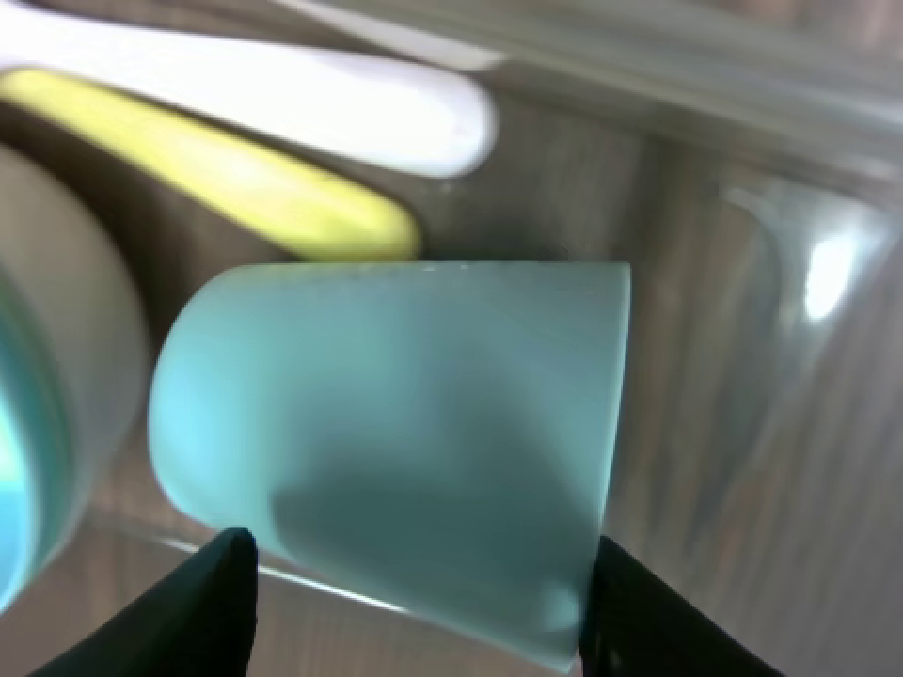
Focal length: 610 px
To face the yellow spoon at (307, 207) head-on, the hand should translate 2.5 cm to the left and 3.8 cm up.
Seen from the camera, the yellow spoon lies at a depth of 14.0 cm.
